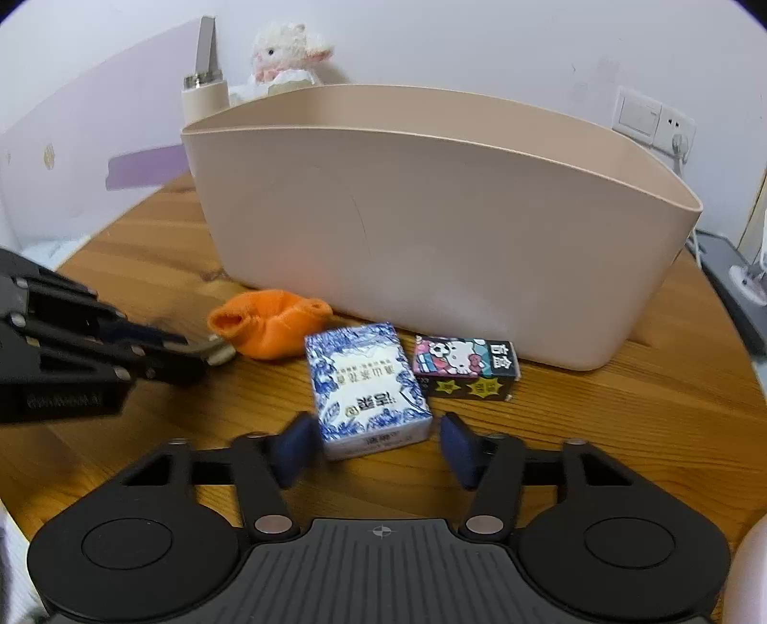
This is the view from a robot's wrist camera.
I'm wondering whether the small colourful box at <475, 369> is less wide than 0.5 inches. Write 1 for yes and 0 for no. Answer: 0
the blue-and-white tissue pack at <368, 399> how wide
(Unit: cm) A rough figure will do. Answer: About 5 centimetres, judging by the image.
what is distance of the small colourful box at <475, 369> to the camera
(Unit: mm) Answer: It's roughly 164 millimetres from the lens.
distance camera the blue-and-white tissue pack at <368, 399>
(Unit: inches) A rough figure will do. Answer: Around 6 inches.
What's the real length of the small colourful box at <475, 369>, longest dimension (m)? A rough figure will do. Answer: Somewhere around 0.05 metres.
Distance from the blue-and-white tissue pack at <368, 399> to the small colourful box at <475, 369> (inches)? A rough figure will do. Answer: About 2 inches, straight-line.
